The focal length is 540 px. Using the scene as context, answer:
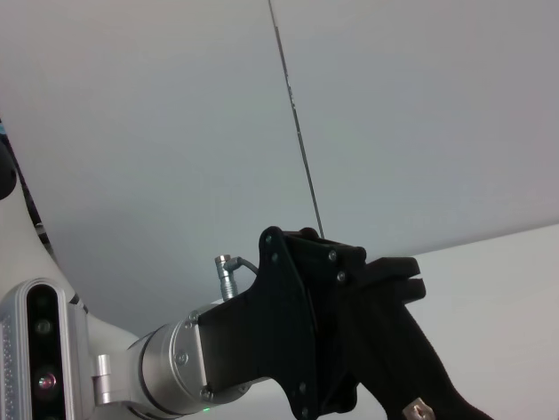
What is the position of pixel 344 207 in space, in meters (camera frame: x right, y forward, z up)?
(0.093, 0.771, 0.003)

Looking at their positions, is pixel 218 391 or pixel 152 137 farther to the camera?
pixel 152 137

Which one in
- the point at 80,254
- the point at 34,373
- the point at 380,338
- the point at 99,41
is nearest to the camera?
the point at 380,338

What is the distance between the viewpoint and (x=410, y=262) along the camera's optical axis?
188 mm

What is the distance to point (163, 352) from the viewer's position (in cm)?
28.5

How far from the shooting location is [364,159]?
74.6cm

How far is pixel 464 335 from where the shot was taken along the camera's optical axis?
558 millimetres

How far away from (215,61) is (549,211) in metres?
0.508

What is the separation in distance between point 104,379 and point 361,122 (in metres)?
0.521

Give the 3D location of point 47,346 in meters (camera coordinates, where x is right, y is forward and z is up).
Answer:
(-0.112, 0.265, -0.066)

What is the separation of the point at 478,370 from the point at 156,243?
480 mm

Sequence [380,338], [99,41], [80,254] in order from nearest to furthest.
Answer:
[380,338]
[99,41]
[80,254]

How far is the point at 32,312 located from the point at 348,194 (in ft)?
1.797

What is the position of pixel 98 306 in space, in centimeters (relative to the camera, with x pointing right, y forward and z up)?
(-27.8, 83.5, -14.8)

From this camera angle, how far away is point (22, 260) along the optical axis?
0.390 meters

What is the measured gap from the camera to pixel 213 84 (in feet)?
2.344

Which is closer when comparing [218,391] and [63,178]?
[218,391]

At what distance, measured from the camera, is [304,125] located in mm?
731

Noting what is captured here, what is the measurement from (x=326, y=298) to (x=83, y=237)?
2.167 feet

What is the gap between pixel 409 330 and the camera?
0.597 feet

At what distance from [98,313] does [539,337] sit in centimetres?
61.9

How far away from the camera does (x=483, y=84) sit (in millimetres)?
707
